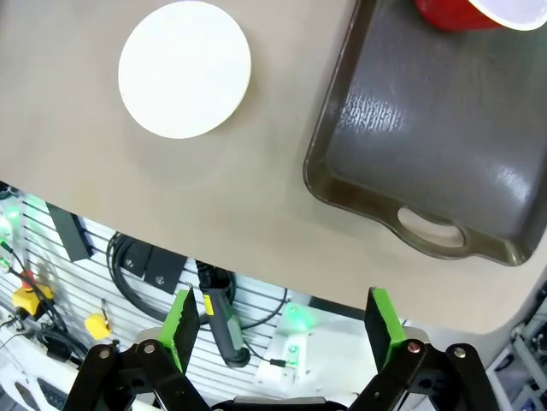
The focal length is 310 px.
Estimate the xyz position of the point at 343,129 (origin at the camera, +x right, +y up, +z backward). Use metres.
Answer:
(0.059, 0.074, -0.269)

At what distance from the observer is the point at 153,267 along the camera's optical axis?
502 mm

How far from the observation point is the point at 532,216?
0.894 ft

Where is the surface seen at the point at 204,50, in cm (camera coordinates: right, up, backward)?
(-5.8, 12.8, -21.8)

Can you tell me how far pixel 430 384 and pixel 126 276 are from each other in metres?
0.563

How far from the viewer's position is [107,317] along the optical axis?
1.907ft

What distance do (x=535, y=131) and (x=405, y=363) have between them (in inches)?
12.58

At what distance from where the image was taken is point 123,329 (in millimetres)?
591

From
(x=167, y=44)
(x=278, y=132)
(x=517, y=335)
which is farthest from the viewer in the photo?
(x=517, y=335)

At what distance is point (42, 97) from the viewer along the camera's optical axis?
10.99 inches

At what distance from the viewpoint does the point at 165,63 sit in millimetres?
221

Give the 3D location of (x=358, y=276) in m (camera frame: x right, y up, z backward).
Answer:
(0.088, -0.070, -0.326)

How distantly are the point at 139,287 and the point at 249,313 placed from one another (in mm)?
215

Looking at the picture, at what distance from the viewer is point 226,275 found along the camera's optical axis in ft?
1.623

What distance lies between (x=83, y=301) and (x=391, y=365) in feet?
2.275

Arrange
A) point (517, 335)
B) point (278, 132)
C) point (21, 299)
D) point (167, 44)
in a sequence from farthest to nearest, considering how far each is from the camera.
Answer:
1. point (517, 335)
2. point (21, 299)
3. point (278, 132)
4. point (167, 44)

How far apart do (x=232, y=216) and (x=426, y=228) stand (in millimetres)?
199

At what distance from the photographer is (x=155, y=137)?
28.9 cm

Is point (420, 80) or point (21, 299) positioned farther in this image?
point (21, 299)

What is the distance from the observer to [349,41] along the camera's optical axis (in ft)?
0.732

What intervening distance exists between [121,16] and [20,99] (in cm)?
18.3

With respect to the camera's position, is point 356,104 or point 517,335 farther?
point 517,335
